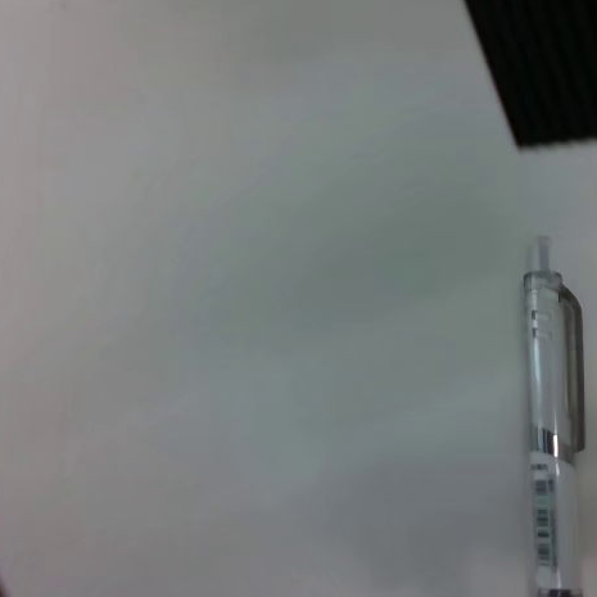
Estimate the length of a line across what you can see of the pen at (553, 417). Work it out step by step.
True size ≈ 1.4 cm
Edges: (530, 418), (583, 416)
Size in pixels = √((583 - 530)² + (418 - 416)²) = 53 px
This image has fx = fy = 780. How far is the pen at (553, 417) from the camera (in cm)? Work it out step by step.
Distance = focal length · true size / size in pixels = 780 · 1.4 / 53 = 20.6 cm
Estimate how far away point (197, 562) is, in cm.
21.1
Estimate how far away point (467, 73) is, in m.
0.241
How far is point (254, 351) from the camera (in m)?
0.224
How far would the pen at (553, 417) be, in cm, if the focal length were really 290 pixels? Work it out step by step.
Distance = focal length · true size / size in pixels = 290 · 1.4 / 53 = 7.7 cm
